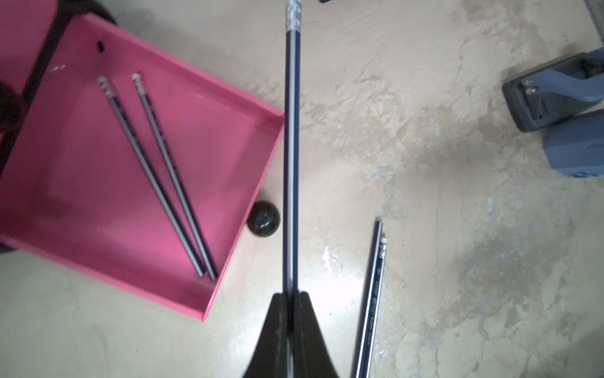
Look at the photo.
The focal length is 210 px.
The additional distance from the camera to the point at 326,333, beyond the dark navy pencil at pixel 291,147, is 11.5 cm.
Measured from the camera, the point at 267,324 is 7.3 cm away.
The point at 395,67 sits 22.7 cm from the camera.
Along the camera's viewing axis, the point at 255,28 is 21.5 cm out.
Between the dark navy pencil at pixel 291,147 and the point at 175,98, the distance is 17.0 cm.
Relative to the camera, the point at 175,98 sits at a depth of 20.3 cm.
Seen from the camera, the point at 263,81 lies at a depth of 21.3 cm.
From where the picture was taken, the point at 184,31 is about 20.9 cm away.
